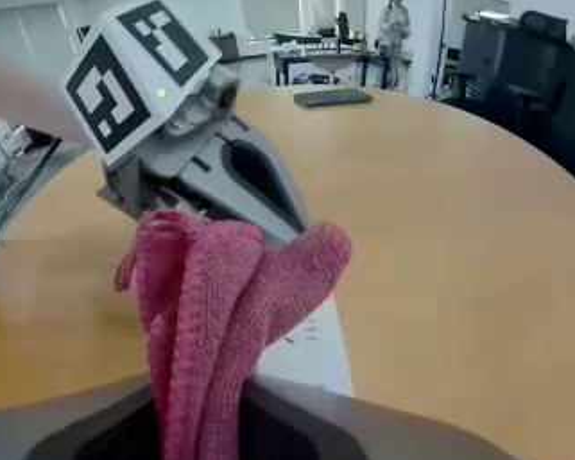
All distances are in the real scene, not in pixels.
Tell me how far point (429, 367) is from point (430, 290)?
0.073 metres

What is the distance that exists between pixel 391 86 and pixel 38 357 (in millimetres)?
3287

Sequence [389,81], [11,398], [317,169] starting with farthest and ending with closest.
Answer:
[389,81] → [317,169] → [11,398]

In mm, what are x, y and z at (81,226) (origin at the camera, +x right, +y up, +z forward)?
(-257, 6, 277)

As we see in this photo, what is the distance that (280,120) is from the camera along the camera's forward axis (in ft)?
1.733

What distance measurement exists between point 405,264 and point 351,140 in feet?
0.891

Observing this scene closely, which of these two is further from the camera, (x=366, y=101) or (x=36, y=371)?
(x=366, y=101)

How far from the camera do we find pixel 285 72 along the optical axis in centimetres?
246.2

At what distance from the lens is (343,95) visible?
2.106 ft

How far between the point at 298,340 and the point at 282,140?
353 mm

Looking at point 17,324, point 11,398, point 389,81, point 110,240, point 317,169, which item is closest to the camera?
point 11,398

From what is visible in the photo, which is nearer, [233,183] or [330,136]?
[233,183]

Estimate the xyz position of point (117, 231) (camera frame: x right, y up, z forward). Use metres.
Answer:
(-0.197, -0.002, 0.275)

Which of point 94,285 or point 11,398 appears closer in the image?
point 11,398

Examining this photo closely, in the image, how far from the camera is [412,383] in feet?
0.598

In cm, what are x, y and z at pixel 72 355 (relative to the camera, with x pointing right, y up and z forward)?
(-16.6, -10.4, 16.0)

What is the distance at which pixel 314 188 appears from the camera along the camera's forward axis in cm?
35.1

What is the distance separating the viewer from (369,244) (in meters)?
0.282

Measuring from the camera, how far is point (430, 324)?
8.63 inches

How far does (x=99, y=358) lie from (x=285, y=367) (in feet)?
0.467

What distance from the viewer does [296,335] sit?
19.5cm

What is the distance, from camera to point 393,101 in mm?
656

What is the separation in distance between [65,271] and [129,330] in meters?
0.118
